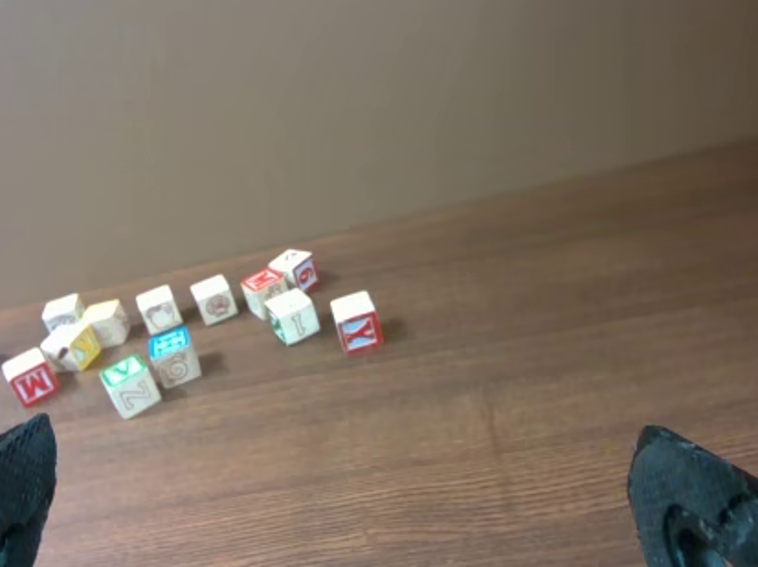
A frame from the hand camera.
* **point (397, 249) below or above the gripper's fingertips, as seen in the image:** above
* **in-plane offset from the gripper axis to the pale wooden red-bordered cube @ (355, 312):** right 0.01 m; down 0.16 m
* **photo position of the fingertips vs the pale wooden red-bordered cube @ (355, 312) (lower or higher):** lower
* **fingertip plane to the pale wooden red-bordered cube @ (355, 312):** 0.30 m
